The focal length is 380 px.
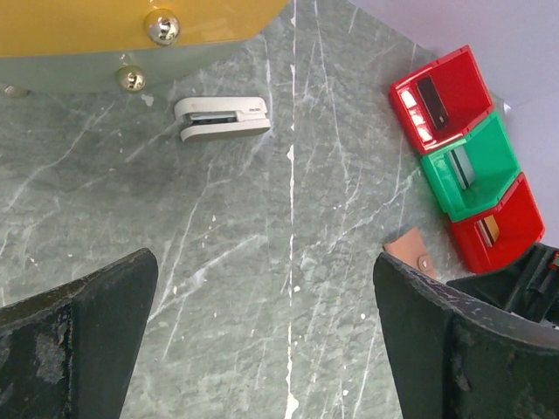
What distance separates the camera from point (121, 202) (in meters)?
0.345

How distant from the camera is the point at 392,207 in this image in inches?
22.25

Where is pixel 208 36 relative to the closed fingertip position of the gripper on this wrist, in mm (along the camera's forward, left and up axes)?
(152, 51, 157)

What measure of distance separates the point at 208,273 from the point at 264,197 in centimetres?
11.0

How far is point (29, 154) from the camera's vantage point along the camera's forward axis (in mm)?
310

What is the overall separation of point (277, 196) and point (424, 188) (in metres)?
0.299

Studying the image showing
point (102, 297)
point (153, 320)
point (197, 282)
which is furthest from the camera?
point (197, 282)

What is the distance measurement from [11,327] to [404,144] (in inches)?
24.03

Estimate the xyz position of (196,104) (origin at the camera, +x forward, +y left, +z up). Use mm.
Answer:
(376, 83, 105)

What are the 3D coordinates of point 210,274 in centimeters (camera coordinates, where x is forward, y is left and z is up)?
(38.1, 7.0, -6.6)

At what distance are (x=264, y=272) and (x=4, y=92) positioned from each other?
28.9 centimetres

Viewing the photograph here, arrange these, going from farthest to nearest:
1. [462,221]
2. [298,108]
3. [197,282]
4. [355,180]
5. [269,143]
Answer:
[462,221]
[355,180]
[298,108]
[269,143]
[197,282]

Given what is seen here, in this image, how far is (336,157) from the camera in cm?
51.6

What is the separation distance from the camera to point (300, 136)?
0.484 m

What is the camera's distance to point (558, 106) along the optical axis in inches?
32.34

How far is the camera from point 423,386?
0.099 m

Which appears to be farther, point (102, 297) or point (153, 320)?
point (153, 320)

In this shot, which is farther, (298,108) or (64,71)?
(298,108)

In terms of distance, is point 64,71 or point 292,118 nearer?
point 64,71

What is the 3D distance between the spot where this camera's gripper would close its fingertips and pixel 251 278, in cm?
26.6

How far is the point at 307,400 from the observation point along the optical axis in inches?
16.50

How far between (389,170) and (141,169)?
0.372m

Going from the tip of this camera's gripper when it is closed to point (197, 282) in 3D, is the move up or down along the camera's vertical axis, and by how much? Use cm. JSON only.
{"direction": "down", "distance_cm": 5.4}

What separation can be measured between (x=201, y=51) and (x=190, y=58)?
0.040 feet

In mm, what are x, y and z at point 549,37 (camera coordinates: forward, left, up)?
(668, -483, 307)

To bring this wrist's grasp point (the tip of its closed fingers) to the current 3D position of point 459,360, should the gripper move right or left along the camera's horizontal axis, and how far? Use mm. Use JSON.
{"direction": "right", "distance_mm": 45}

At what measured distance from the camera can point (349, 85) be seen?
559 millimetres
